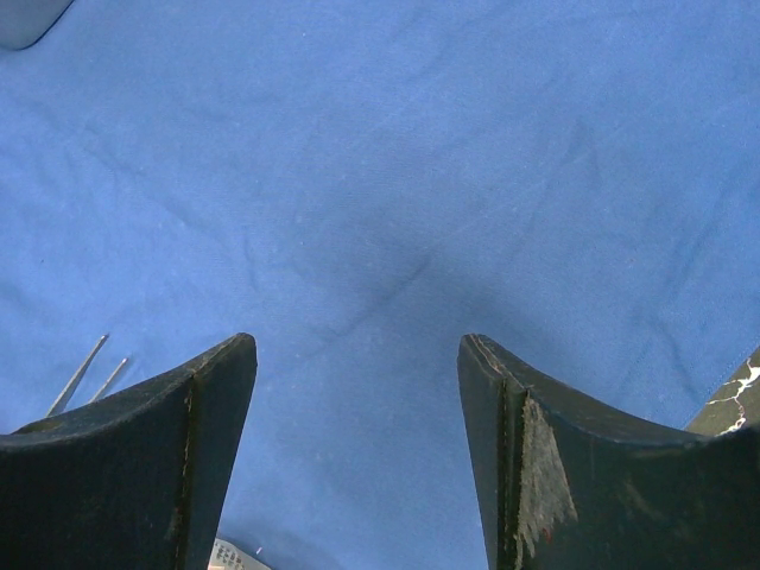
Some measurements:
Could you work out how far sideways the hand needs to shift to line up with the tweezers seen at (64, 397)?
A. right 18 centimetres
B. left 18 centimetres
B
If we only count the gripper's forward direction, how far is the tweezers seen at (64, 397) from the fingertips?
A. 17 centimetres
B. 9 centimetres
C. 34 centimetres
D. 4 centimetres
D
